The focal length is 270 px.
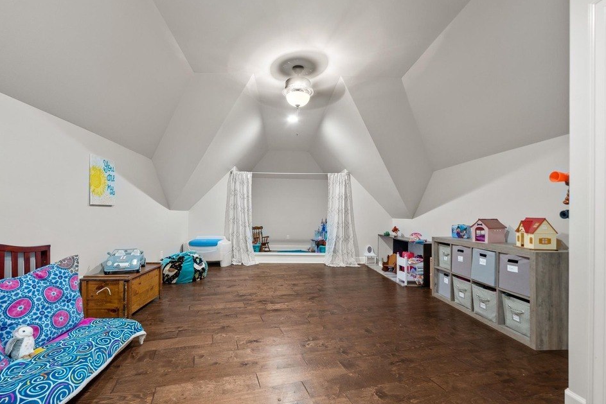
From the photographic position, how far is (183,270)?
4102mm

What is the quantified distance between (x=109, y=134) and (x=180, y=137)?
103cm

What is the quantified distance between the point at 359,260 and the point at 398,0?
14.9 ft

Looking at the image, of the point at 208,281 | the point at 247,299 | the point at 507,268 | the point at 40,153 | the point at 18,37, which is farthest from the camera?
the point at 208,281

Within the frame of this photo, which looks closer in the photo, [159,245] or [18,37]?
[18,37]

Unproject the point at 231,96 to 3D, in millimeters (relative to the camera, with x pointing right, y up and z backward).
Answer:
(-981, 1426, -3675)

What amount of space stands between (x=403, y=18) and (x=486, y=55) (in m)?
0.82

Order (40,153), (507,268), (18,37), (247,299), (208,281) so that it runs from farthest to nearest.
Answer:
1. (208,281)
2. (247,299)
3. (507,268)
4. (40,153)
5. (18,37)

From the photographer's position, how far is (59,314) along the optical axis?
6.00ft

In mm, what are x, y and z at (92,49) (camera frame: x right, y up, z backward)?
(-1688, 1213, -2133)

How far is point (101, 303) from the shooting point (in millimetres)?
2487

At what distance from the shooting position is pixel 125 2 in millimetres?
2048

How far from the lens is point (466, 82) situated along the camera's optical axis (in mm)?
2892

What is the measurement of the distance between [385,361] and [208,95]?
3.57 metres

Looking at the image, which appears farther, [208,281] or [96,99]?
[208,281]

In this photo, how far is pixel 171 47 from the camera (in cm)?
273

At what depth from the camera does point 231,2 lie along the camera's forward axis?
2236mm

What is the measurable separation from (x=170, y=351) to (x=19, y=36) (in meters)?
2.37

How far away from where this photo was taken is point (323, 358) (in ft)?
6.54

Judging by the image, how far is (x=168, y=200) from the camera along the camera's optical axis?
15.2 ft

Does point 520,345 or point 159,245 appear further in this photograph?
point 159,245

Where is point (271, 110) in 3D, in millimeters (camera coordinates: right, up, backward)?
(-595, 1649, -4967)

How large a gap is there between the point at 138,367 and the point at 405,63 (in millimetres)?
3795
